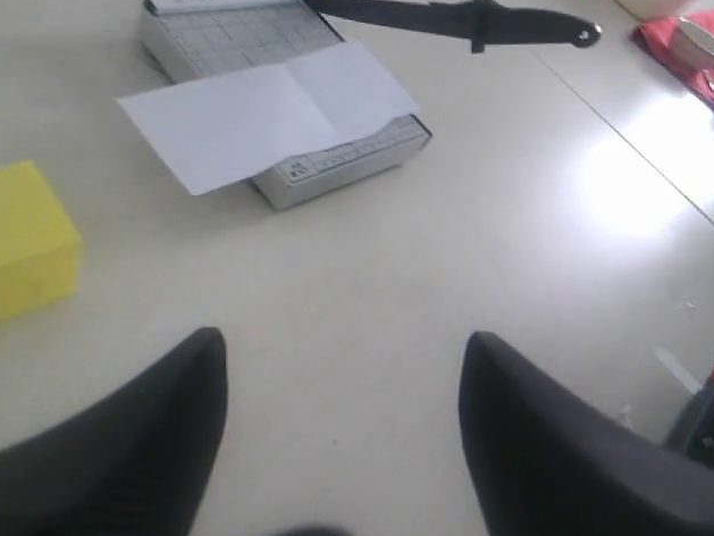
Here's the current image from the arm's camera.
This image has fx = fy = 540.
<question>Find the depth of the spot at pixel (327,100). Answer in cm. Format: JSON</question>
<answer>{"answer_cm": 48.5}</answer>
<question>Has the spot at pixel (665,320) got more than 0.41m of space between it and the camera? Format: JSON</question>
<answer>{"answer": true}</answer>
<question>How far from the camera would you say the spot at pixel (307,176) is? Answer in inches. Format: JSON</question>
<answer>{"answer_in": 16.5}</answer>
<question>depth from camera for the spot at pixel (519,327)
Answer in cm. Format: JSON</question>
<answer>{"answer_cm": 47.6}</answer>
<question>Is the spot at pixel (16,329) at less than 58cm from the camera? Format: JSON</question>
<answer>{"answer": true}</answer>
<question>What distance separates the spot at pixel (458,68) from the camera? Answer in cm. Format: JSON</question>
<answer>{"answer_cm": 70.1}</answer>
